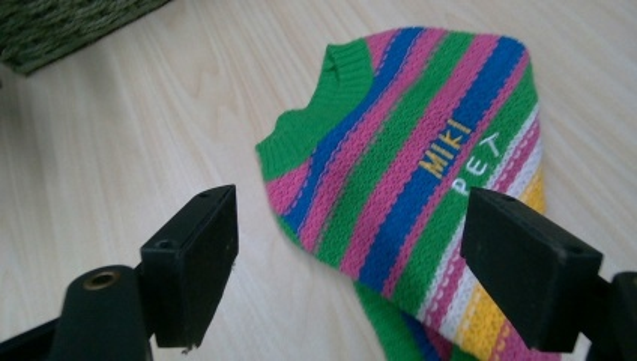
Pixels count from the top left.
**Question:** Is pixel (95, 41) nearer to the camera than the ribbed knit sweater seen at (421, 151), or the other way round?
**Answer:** the ribbed knit sweater seen at (421, 151)

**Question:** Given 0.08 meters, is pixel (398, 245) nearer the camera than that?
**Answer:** no

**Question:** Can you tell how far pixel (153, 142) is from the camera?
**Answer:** 23.6 centimeters

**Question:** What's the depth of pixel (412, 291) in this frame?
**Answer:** 15.0 centimeters

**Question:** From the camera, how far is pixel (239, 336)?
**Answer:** 18.2 centimeters

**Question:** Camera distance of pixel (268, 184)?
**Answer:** 19.7 centimeters

